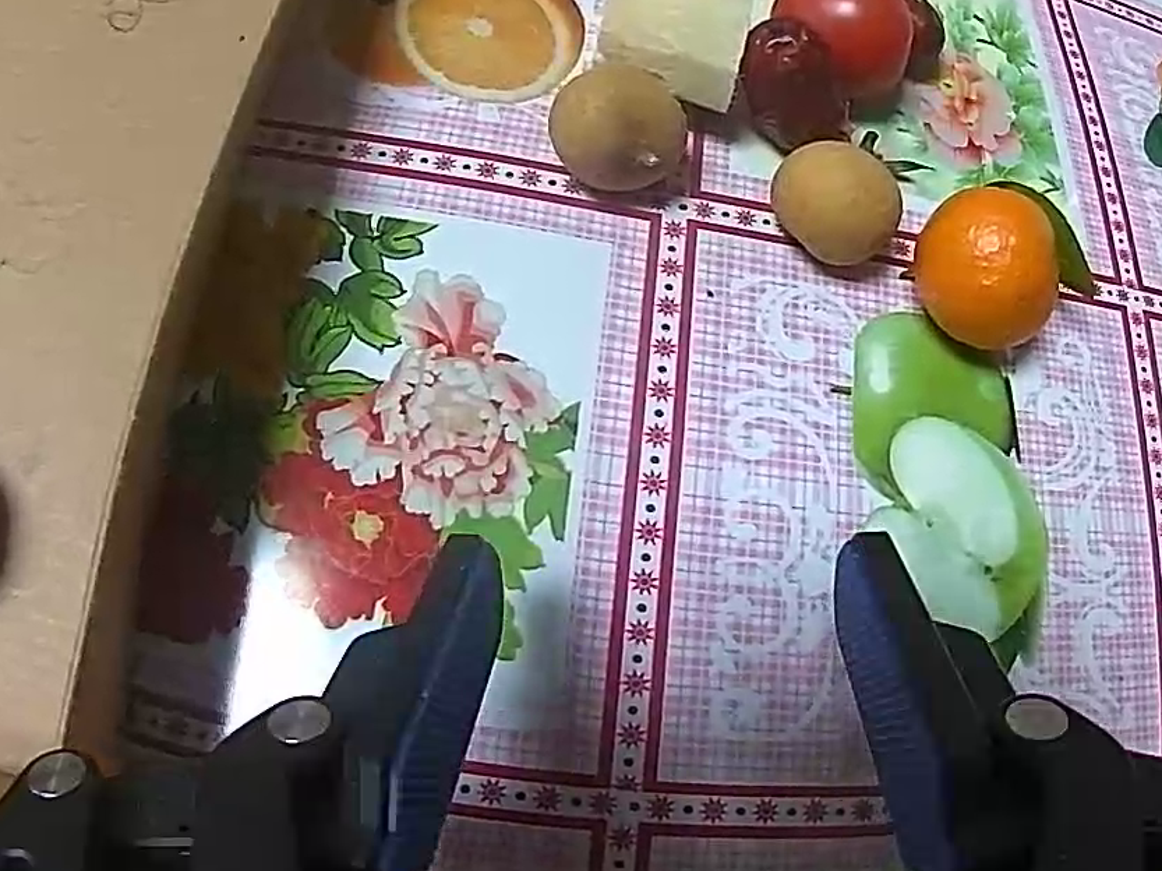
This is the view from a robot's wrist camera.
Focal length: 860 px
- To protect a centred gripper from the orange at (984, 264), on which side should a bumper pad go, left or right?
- right
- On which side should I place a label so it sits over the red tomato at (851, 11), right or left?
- right
